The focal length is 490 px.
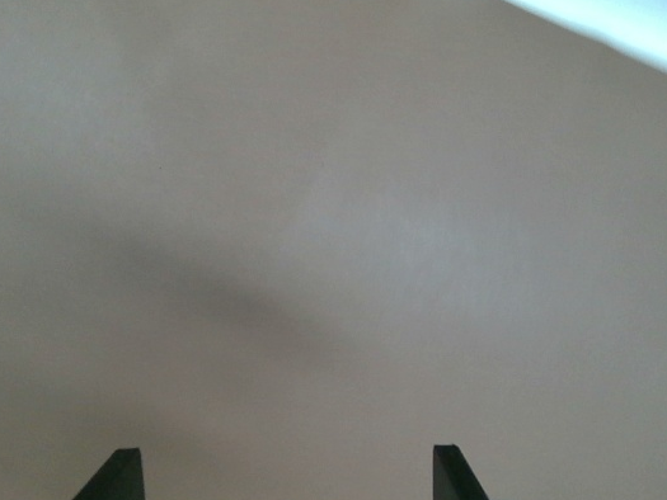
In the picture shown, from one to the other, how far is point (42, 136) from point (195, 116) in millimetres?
183

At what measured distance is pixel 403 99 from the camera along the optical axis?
1.867 feet

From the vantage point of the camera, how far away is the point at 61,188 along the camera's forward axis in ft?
1.873

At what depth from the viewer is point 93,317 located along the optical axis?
0.567m

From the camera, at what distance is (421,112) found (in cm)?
56.9

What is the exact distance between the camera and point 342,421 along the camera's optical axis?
1.849 ft

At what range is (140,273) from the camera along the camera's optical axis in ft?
1.866

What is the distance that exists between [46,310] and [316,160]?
364mm

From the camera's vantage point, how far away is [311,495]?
56.2cm

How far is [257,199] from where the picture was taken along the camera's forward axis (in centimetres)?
57.0

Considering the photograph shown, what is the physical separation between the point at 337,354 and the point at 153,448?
0.245 metres

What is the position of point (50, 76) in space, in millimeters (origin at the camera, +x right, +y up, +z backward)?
(-332, 204, -574)

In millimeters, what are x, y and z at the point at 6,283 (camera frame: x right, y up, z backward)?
(-386, -40, -567)

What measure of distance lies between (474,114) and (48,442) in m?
0.629

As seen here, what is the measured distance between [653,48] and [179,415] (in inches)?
26.43

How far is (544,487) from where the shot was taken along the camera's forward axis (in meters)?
0.559

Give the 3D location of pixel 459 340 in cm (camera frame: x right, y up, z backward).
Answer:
(14.4, -10.5, -56.4)

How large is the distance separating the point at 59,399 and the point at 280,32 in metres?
0.502
